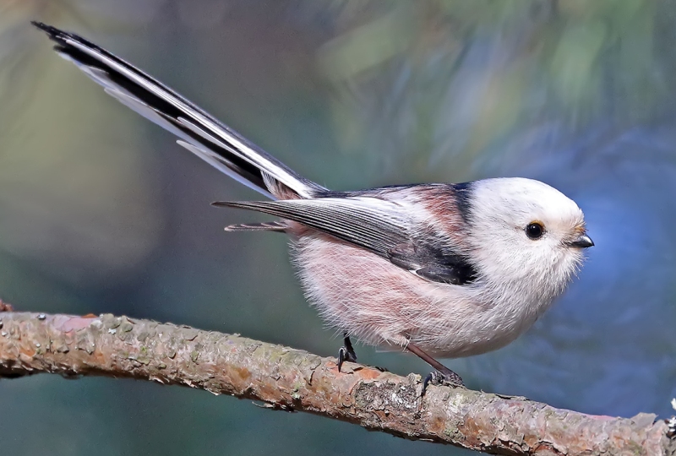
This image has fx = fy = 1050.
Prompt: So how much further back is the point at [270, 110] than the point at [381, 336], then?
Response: approx. 5.3 centimeters

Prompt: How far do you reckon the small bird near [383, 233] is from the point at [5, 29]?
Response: approx. 11.3 centimeters

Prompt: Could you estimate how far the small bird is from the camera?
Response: approx. 25.5 centimeters

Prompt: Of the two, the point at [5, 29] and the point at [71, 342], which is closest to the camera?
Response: the point at [71, 342]

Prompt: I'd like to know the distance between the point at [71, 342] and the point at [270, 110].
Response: approx. 9.6 centimeters

